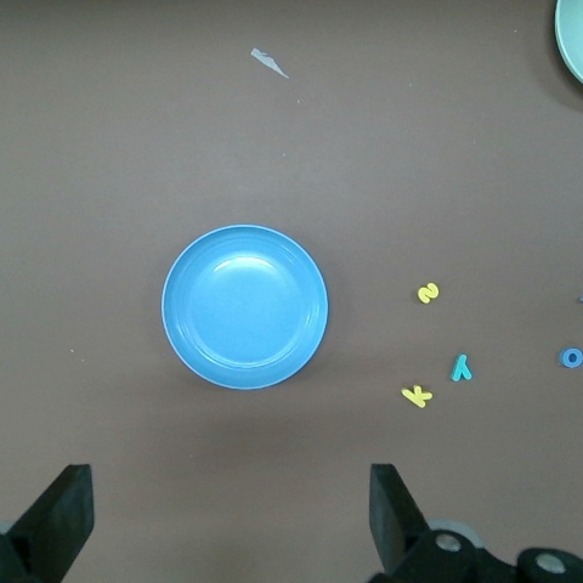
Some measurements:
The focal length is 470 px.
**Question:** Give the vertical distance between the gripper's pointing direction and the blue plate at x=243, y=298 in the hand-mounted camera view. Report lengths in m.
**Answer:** Up 0.024 meters

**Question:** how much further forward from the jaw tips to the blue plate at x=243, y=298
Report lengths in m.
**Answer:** ~0.418 meters

